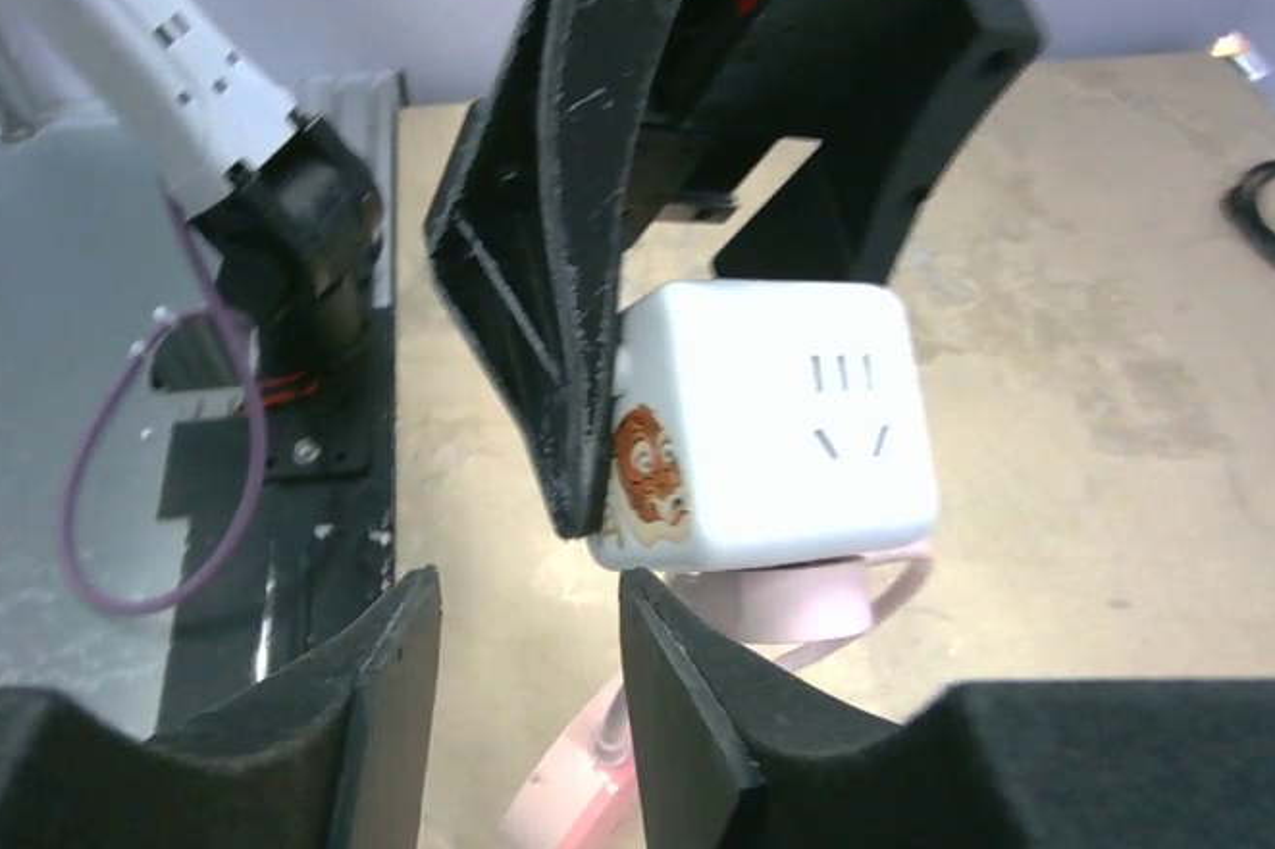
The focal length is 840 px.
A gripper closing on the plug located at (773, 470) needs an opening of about 0.06m.
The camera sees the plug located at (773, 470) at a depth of 0.16m.
